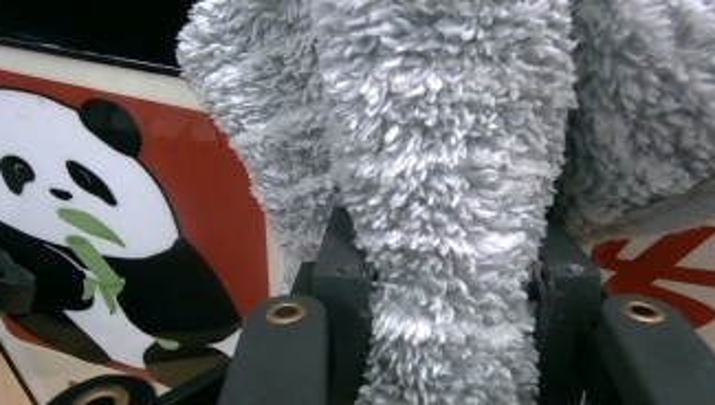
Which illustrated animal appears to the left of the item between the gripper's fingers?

A picture of a panda is to the left of the item between the gripper's fingers.

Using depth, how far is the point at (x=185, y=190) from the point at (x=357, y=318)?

Around 9.8 centimetres

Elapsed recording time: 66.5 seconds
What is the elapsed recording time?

The elapsed recording time is 66.5 seconds.

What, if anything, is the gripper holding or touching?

A fluffy, light grey fabric item.

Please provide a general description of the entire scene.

A dark gripper holds a fluffy, light grey fabric item that fills much of the centre and upper right of the view. Behind it is a surface with an illustration of a black and white panda with green bamboo against a red background. Part of a red marking on a pale background is visible at the right.

